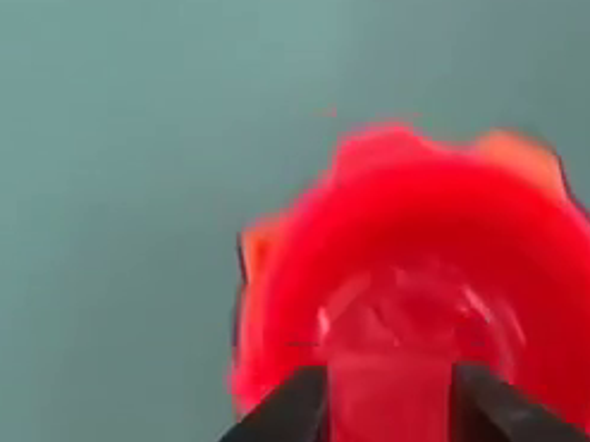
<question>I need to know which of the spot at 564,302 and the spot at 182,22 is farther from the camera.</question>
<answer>The spot at 182,22 lies farther out.</answer>
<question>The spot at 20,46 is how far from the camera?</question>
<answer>It's about 26.7 cm away.</answer>
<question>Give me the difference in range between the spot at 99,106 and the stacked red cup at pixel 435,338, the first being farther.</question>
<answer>Estimated 7.3 cm.</answer>
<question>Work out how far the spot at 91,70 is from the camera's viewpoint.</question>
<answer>Estimated at 26.1 cm.</answer>
